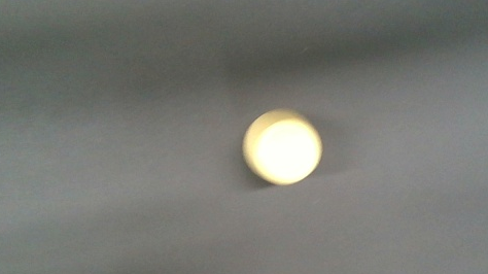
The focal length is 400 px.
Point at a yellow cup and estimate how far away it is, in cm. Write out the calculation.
Pixel: (282, 147)
Opposite edges: (256, 174), (308, 121)
Size in pixels = sqrt((308 - 256)**2 + (174 - 121)**2) = 74 px
Actual size ~ 7.0 cm
Distance = focal length * actual size / size in pixels = 400 * 7.0 / 74 = 37.8 cm
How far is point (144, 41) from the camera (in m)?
0.41
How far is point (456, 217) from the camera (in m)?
0.47
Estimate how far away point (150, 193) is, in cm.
44.2
